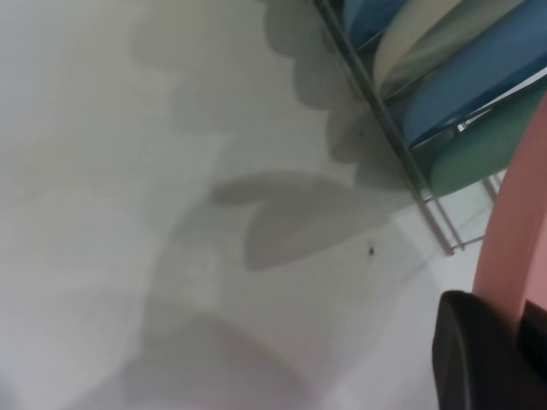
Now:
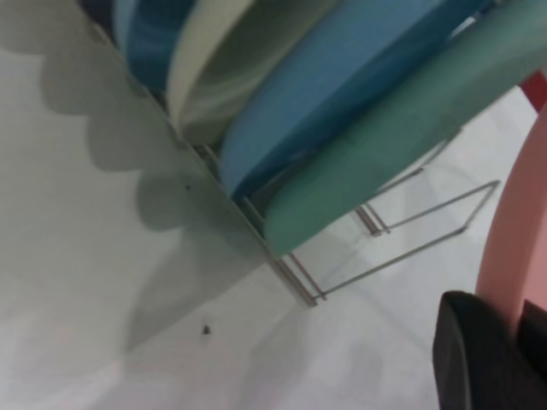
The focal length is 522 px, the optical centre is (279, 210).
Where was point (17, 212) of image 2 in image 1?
[248, 126]
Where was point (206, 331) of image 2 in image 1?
[371, 253]
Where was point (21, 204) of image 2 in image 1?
[251, 120]
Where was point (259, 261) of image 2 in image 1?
[409, 204]
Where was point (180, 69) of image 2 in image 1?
[418, 17]
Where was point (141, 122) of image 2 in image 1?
[330, 72]
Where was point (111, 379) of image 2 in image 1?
[306, 272]
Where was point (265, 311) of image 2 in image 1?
[413, 249]
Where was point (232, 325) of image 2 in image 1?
[388, 254]
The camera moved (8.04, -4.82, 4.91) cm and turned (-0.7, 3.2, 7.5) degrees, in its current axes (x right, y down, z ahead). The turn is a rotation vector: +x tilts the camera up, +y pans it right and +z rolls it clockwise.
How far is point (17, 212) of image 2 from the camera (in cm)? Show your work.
In image 1: (248, 126)
Lens distortion: small
Corrected for the turn = (248, 126) rotated by (0.7, -3.2, -7.5) degrees = (207, 126)
Disparity in x = 207 - 17 = 190 px
Pixels from centre = 207 - 279 = -72 px
Depth = (focal length * move right - pixels from centre * move ahead) / disparity = (522 * 8.04 - (-72) * 4.91) / 190 = (4196.88 - (-353.52)) / 190 = 4550.4 / 190 = 23.9 cm
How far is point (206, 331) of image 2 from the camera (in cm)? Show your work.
In image 1: (371, 253)
Lens distortion: small
Corrected for the turn = (371, 253) rotated by (0.7, -3.2, -7.5) degrees = (346, 236)
Disparity in x = 346 - 206 = 140 px
Pixels from centre = 346 - 279 = 67 px
Depth = (focal length * move right - pixels from centre * move ahead) / disparity = (522 * 8.04 - 67 * 4.91) / 140 = (4196.88 - 328.97) / 140 = 3867.91 / 140 = 27.6 cm
